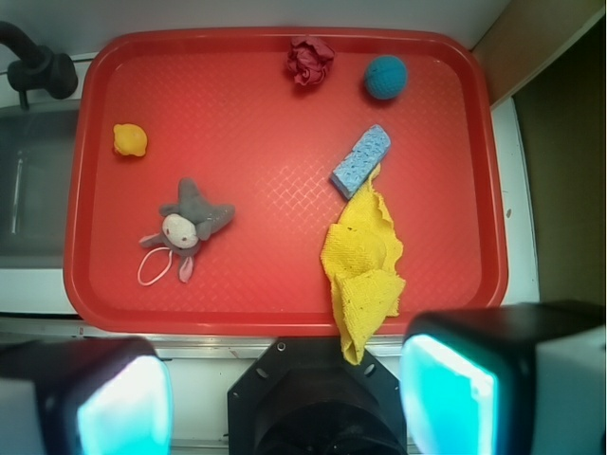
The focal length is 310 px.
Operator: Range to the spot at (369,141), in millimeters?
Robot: 281mm or so.
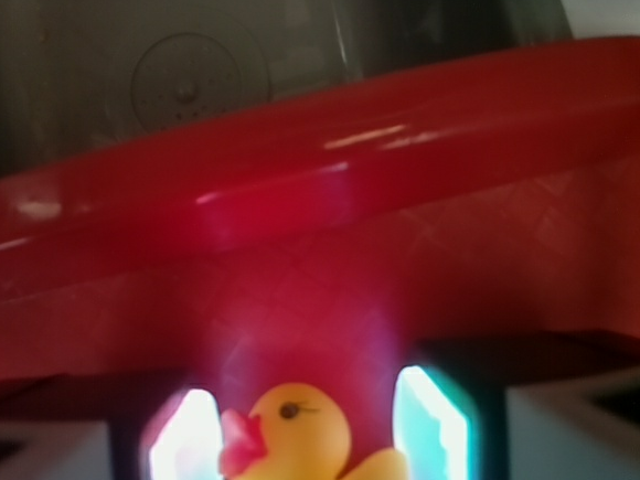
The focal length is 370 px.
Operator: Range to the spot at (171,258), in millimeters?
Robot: 60mm or so.
